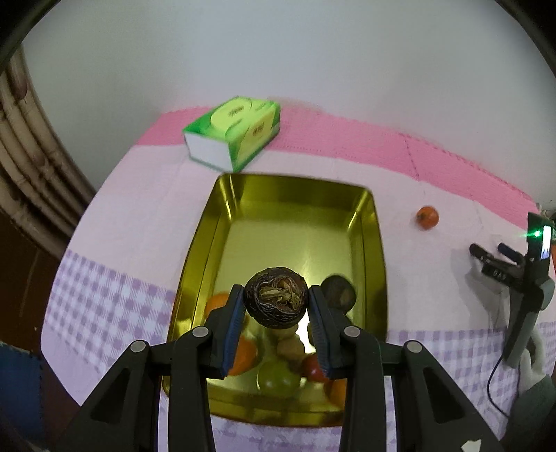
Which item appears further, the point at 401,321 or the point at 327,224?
the point at 327,224

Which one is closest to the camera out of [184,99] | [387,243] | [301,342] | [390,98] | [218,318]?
[218,318]

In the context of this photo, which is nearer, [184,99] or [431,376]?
[431,376]

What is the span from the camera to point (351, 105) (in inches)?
14.35

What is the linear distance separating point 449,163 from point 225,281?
0.501 metres

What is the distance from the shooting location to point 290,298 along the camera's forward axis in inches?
4.30

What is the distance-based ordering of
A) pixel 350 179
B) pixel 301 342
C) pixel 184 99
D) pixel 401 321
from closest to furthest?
pixel 301 342 < pixel 401 321 < pixel 350 179 < pixel 184 99

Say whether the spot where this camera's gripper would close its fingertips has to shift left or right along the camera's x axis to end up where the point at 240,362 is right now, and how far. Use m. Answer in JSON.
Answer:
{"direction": "left", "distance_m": 0.029}

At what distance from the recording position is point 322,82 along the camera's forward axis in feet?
1.099

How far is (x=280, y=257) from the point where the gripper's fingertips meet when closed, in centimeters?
10.2

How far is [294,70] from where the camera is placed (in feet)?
1.060

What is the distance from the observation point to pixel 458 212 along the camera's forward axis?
273mm

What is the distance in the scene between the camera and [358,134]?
362mm

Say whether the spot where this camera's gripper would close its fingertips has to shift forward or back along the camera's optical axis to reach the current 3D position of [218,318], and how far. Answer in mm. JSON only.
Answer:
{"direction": "back", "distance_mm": 42}

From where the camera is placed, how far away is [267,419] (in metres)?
0.146

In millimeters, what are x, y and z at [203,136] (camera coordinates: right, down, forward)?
(-100, -136, 261)

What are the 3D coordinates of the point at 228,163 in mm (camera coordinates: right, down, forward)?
(-67, -100, 282)

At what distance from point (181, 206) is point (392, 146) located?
38.6 cm

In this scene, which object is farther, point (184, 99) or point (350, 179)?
point (184, 99)

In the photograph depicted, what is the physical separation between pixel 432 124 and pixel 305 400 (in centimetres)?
53.8

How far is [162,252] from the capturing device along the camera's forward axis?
0.769 ft

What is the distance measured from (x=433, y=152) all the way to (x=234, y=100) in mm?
422

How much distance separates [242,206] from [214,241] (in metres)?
0.060

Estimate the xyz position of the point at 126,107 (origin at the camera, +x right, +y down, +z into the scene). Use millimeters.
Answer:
(-425, -363, 413)

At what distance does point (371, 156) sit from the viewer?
32.9 cm

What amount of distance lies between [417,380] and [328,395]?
0.479ft

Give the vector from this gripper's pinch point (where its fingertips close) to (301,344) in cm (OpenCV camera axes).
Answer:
(2.1, 5.9, 3.7)
